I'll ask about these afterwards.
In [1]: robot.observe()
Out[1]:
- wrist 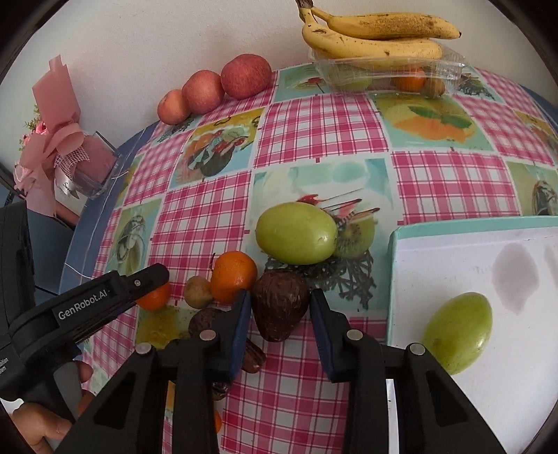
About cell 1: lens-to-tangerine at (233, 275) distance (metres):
0.127
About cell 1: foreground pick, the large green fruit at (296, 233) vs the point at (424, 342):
point at (424, 342)
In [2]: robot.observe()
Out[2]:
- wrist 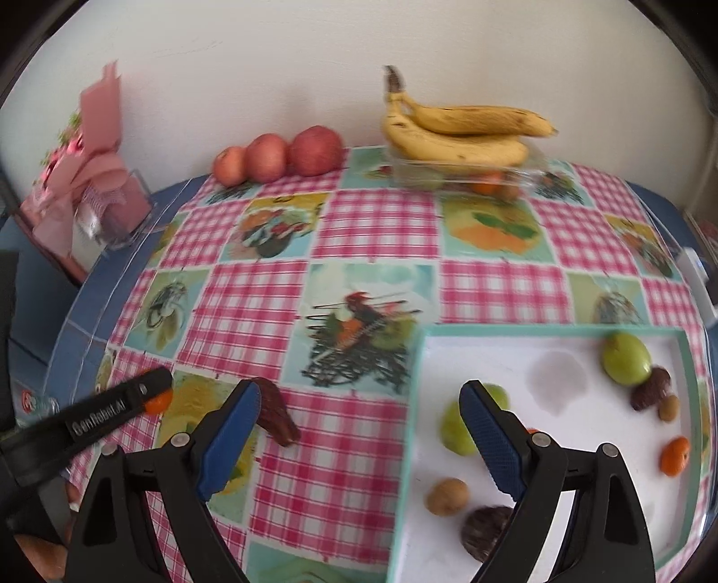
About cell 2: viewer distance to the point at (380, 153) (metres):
0.369
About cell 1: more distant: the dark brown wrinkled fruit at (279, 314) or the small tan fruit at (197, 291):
small tan fruit
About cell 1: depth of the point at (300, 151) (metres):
0.180
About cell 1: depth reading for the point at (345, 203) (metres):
0.150
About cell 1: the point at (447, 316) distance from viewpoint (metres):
0.074
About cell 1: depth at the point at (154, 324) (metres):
0.170
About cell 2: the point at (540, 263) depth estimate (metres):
0.215
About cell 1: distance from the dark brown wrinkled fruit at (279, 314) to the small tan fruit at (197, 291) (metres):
0.065
